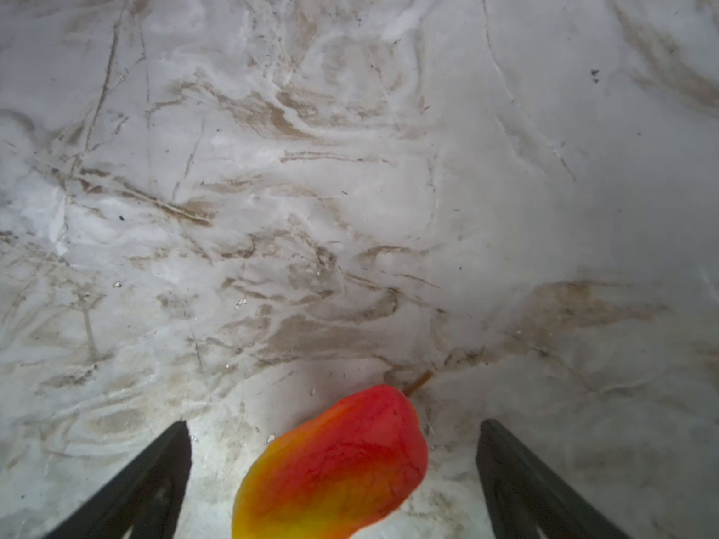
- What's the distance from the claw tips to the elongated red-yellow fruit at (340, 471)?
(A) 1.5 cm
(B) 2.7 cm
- (A)
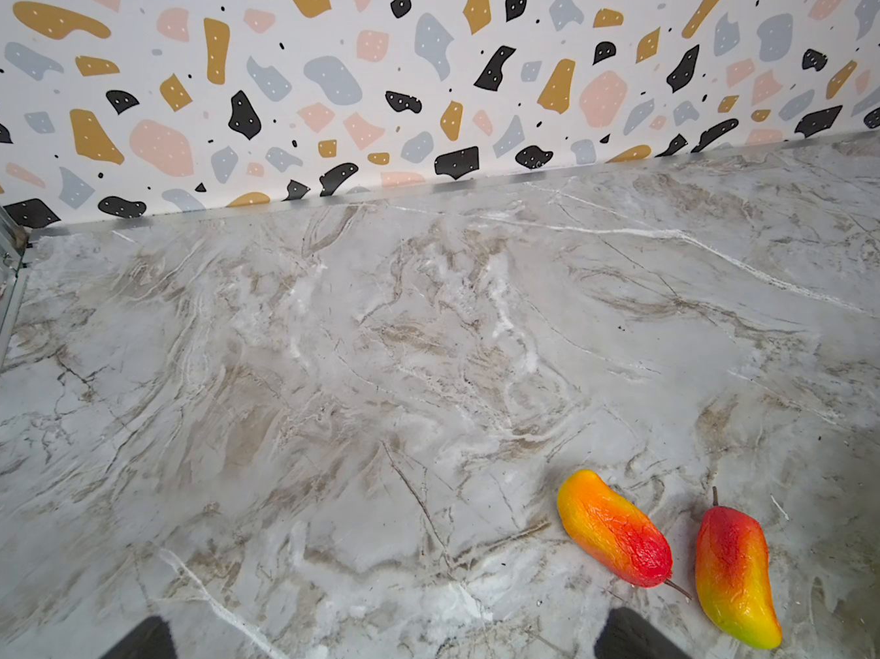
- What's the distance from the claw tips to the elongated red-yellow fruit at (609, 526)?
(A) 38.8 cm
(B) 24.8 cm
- (B)
